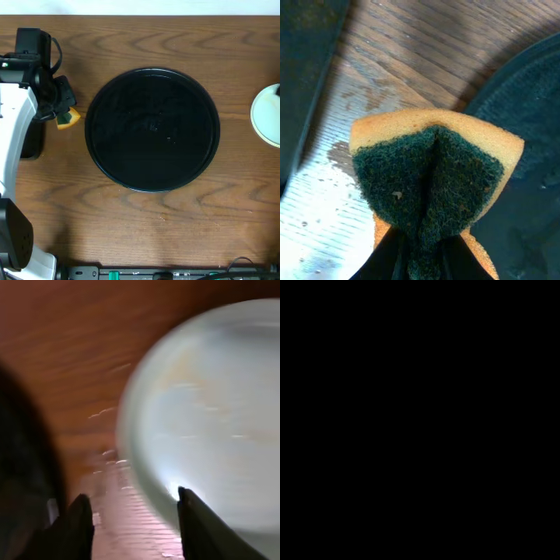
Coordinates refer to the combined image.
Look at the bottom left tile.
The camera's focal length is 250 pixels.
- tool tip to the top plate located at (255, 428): 14 cm
